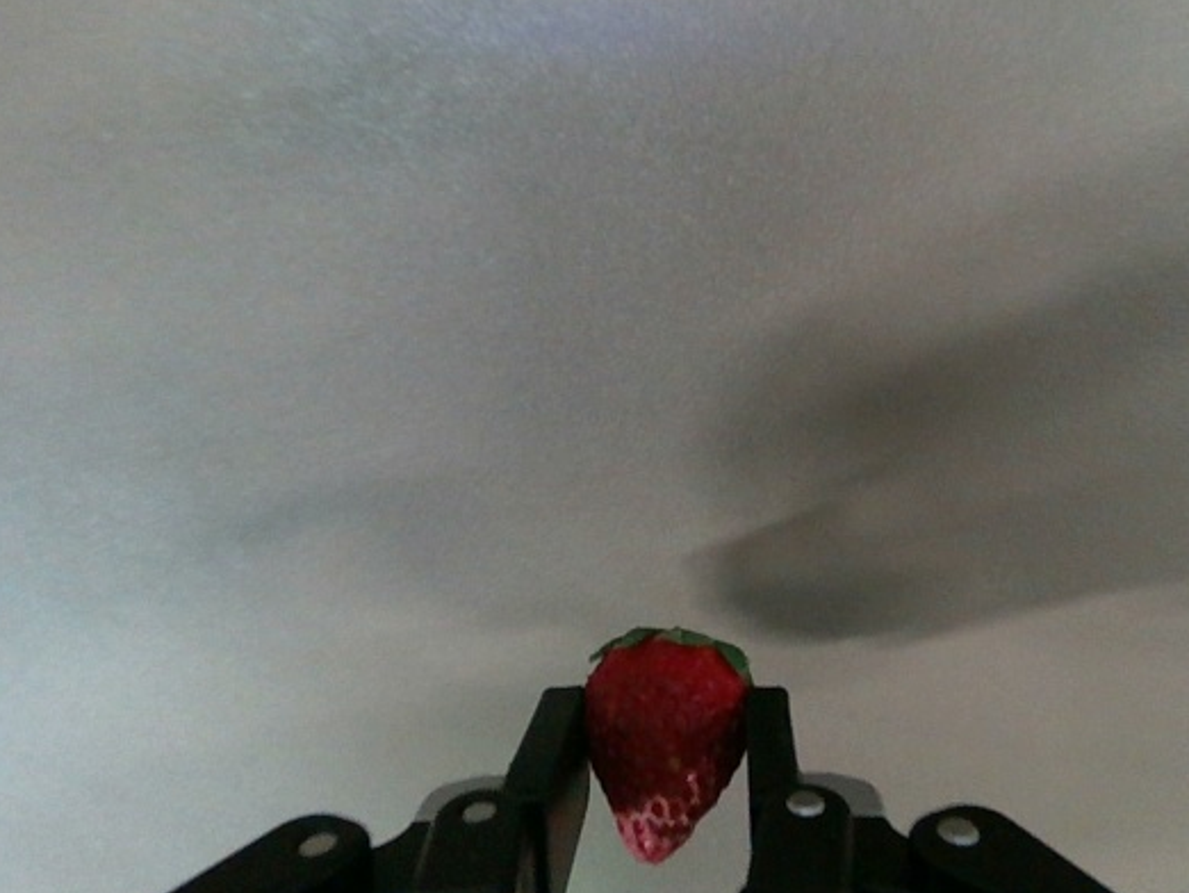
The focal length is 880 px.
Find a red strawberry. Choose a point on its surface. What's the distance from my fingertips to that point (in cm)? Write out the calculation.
Where the fingertips would meet: at (665, 734), depth ≈ 16.4 cm
Red strawberry: at (663, 689), depth ≈ 14.7 cm
Forward = object depth − fingertip depth = 14.7 − 16.4 = -1.7 cm
Right of the fingertips ≈ 0.1 cm
Down from the fingertips ≈ -1.4 cm
Straight-line distance = √(forward² + right² + down²) = √((-1.7)² + 0.1² + (-1.4)²) = 2.2 cm
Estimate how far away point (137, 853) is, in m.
0.32
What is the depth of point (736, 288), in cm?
14.0
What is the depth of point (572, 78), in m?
0.13
